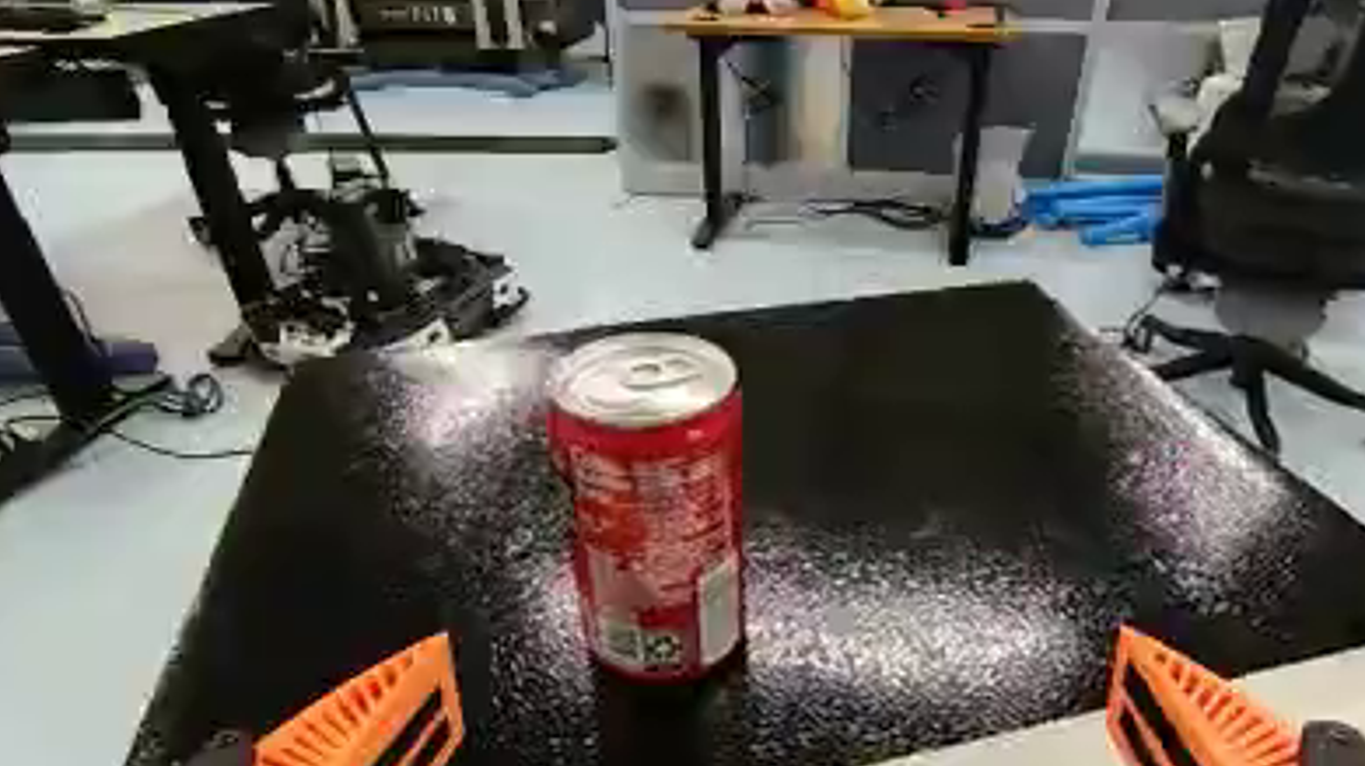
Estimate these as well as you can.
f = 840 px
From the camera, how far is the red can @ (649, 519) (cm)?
24.9 centimeters.
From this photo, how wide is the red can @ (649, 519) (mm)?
51 millimeters.
